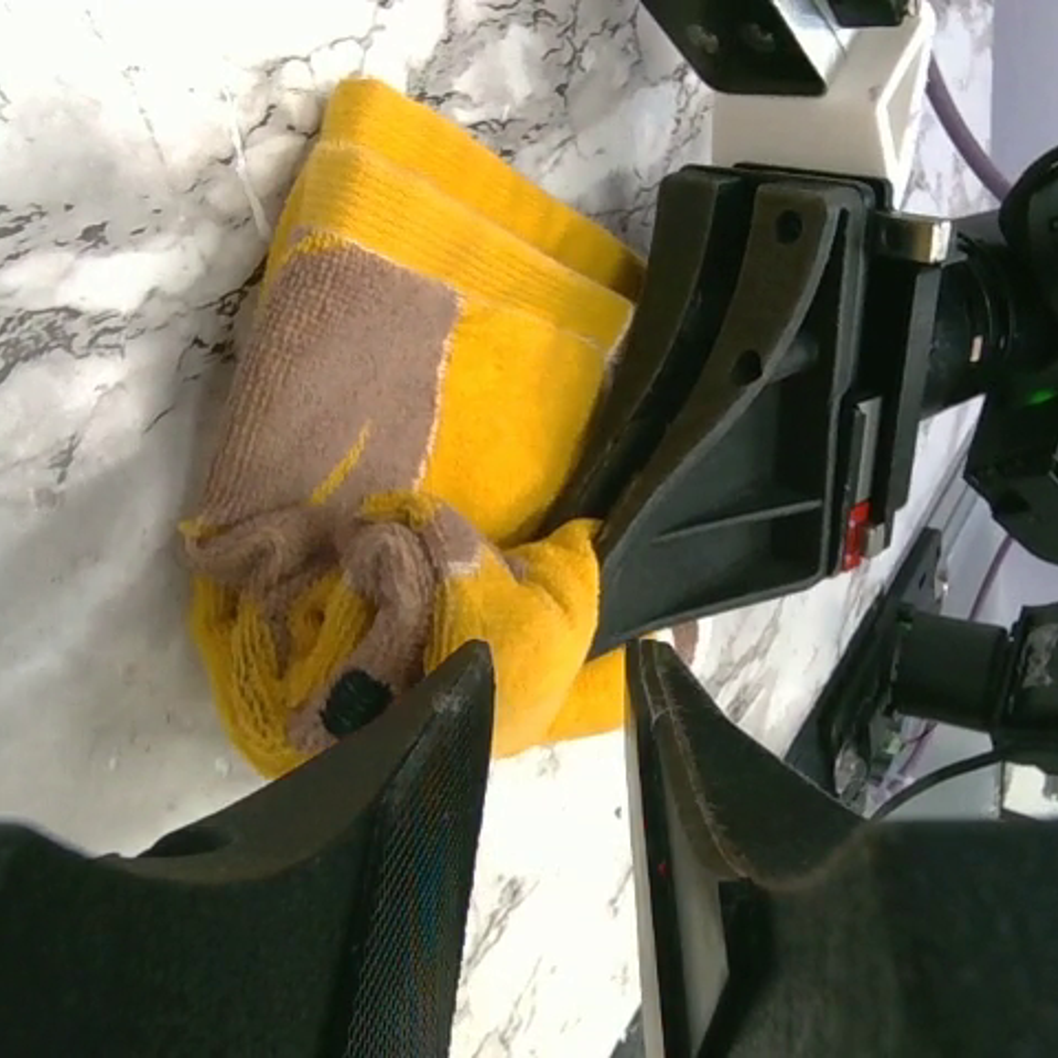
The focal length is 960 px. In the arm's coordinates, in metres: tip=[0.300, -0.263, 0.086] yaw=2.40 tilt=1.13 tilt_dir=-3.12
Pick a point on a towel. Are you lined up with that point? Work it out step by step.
Towel: at (428, 347)
Where the gripper would land if lowered vertically: (406, 627)
Offset right in the picture ≈ 0.030 m
Offset up in the picture ≈ 0.048 m
Picture right, in the arm's axes = (cos(yaw), sin(yaw)) = (cos(2.40), sin(2.40)) = (-0.737, 0.675)
Picture up, in the arm's axes = (-sin(yaw), cos(yaw)) = (-0.675, -0.737)
Move = offset right × picture right + offset up × picture up = 0.030 × (-0.737, 0.675) + 0.048 × (-0.675, -0.737) = (-0.055, -0.015) m
Target = tip + move = (0.300, -0.263) + (-0.055, -0.015) = (0.245, -0.278) m
Distance to move = √((-0.055)² + (-0.015)²) = 0.057 m
Lined up (within 0.02 m)? 0.057 ≥ 0.02, so no
